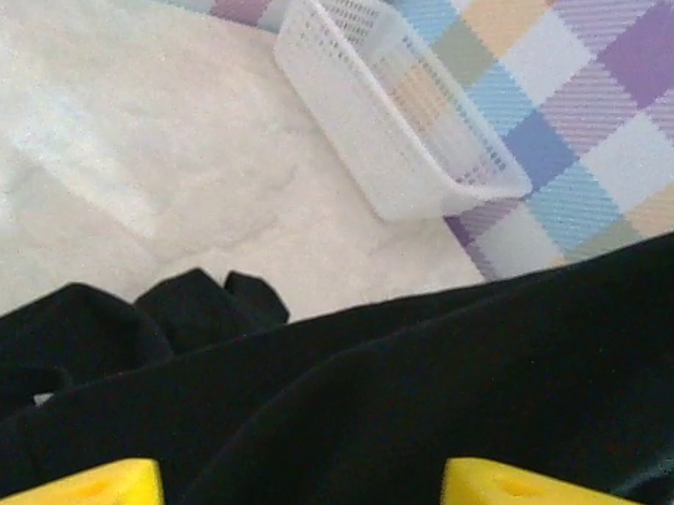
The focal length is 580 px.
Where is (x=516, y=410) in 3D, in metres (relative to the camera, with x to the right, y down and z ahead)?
(0.033, 0.029, 0.107)

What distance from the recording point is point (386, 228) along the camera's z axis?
0.671 metres

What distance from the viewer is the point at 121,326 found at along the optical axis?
0.308 meters

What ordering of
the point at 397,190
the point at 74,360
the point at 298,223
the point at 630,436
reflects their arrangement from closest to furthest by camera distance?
the point at 630,436 < the point at 74,360 < the point at 298,223 < the point at 397,190

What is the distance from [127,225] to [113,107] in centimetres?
13.0

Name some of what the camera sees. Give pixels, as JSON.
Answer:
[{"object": "black cloth", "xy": [423, 402]}]

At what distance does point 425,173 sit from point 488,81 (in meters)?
0.290

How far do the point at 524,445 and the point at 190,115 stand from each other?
1.681ft

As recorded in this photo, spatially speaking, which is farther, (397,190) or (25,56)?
(397,190)

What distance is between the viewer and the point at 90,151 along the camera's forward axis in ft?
1.443

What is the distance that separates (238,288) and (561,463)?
0.346 m

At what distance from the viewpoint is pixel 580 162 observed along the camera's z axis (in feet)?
2.468

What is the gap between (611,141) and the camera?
73.0 cm

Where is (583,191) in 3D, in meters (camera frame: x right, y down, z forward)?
(0.311, -0.077, 0.753)

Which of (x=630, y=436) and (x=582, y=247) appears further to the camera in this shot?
(x=582, y=247)

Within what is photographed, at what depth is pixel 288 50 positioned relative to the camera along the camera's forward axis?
712mm

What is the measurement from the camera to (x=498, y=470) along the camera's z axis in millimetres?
84

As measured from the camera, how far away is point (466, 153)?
2.705 feet
